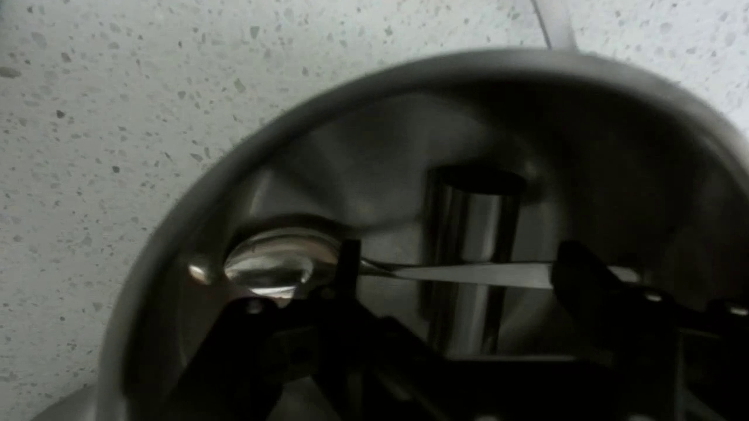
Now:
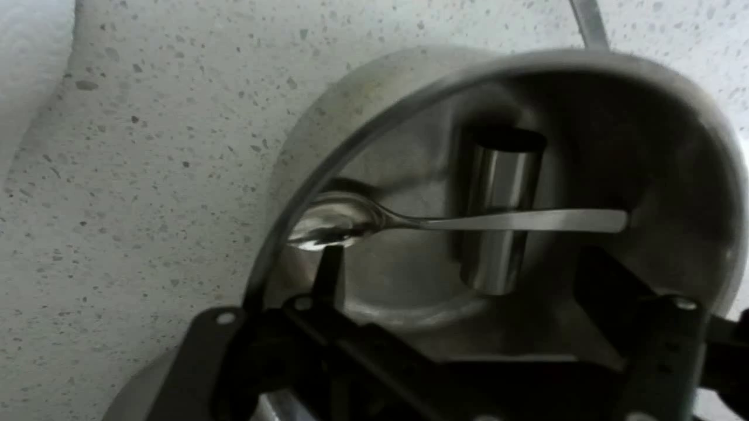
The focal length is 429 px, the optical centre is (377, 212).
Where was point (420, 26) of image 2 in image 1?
[388, 31]
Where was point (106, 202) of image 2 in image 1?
[23, 205]
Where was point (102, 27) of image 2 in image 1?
[29, 9]
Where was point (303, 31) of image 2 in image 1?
[254, 29]
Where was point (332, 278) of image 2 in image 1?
on the gripper
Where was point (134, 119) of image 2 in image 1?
[60, 114]
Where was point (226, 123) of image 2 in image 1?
[164, 125]
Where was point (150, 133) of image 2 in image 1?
[76, 130]
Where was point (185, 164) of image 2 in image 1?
[115, 168]
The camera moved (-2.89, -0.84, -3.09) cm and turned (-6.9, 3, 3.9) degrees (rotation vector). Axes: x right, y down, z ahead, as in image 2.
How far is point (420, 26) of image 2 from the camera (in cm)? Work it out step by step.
Match in image 1: (388, 31)
Lens distortion: small
With the camera's turn undone = (388, 31) rotated by (6.9, -3, -3.9) degrees = (351, -33)
Disparity in x = 351 - 420 = -69 px
Pixels from centre = 351 - 377 = -26 px
Depth = (focal length * move right - pixels from centre * move ahead) / disparity = (429 * (-2.89) - (-26) * (-3.09)) / (-69) = (-1239.81 - 80.34) / (-69) = -1320.15 / (-69) = 19.1 cm
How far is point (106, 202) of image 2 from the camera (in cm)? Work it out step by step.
Match in image 1: (23, 205)
Lens distortion: small
With the camera's turn undone = (23, 205) rotated by (6.9, -3, -3.9) degrees = (-20, 178)
Disparity in x = -20 - 106 = -126 px
Pixels from centre = -20 - 377 = -397 px
Depth = (focal length * move right - pixels from centre * move ahead) / disparity = (429 * (-2.89) - (-397) * (-3.09)) / (-126) = (-1239.81 - 1226.73) / (-126) = -2466.54 / (-126) = 19.6 cm
